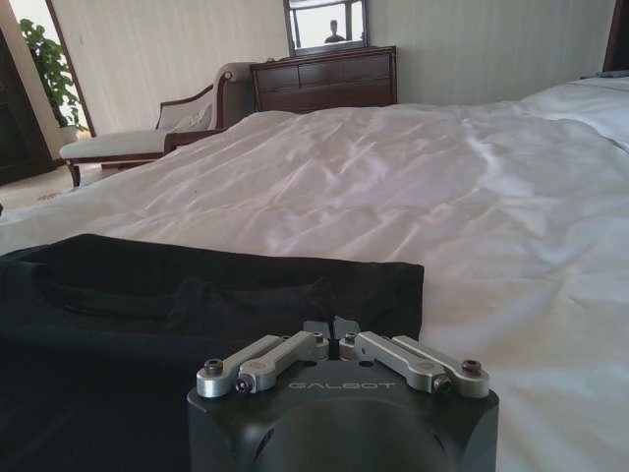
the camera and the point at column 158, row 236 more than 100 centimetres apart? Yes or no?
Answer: No
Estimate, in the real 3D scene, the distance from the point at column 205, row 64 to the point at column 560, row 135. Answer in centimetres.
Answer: 354.0 centimetres
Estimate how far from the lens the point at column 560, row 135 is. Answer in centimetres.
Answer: 79.8 centimetres
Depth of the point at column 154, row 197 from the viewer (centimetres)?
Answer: 75.7 centimetres
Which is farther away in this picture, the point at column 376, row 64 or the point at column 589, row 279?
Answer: The point at column 376, row 64
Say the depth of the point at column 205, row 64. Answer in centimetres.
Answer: 364.7 centimetres
